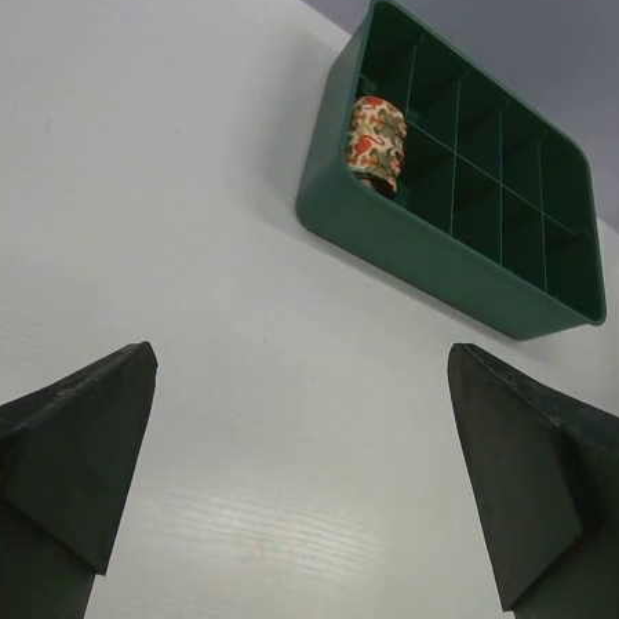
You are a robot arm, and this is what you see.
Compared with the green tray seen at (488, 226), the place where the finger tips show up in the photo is lower.
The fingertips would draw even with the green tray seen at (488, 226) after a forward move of 283 mm.
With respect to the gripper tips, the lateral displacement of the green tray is 162 mm to the right.
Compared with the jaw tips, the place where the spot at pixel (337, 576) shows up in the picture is lower.
